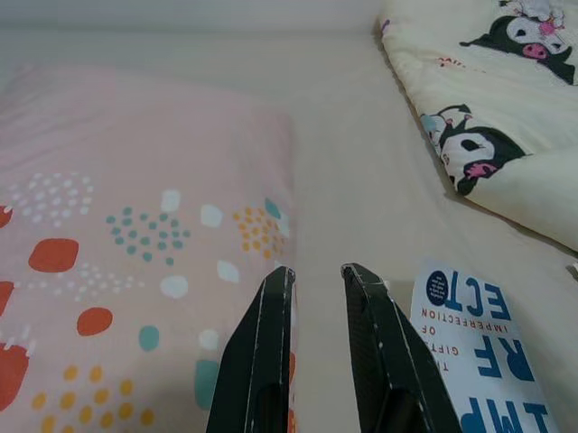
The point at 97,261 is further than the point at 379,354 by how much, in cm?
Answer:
Roughly 19.0cm farther from the camera.
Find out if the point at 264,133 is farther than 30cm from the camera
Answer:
Yes
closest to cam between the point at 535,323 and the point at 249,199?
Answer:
That would be the point at 249,199.
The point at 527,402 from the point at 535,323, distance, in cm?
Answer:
About 10.1cm apart.
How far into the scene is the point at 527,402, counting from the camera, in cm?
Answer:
About 34.7cm from the camera.
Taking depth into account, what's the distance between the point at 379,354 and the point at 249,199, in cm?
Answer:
Close to 29.5cm.
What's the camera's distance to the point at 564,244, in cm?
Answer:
I'd say 47.7cm.
